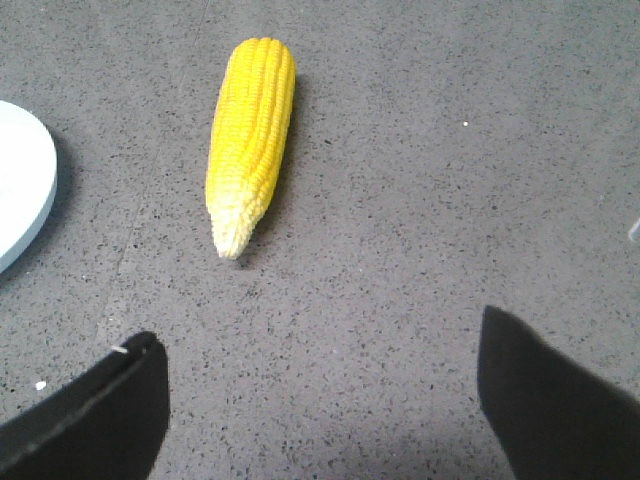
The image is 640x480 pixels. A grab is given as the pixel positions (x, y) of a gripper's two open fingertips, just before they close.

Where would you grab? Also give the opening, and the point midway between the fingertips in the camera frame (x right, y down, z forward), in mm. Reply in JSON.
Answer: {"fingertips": [[201, 149], [301, 155]], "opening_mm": 69, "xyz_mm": [-45, -52, 338]}

